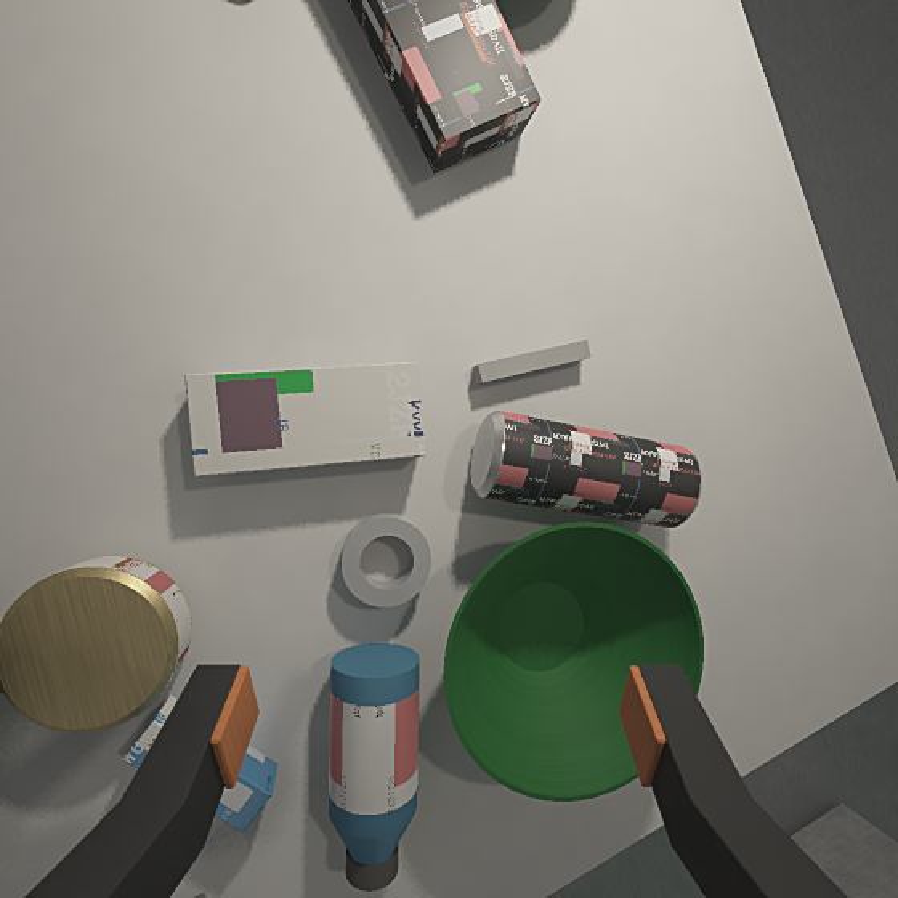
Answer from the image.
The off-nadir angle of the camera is 12 degrees.
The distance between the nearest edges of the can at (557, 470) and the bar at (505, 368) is 20 mm.
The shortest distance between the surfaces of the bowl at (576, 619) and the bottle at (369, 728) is 20 mm.
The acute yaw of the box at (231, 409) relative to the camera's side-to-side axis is 5 degrees.
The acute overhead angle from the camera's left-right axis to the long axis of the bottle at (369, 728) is 89 degrees.
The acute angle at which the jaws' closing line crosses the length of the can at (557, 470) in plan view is 10 degrees.
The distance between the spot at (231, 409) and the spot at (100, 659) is 142 mm.
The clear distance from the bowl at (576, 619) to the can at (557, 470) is 14 mm.
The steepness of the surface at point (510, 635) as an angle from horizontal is 0 degrees.
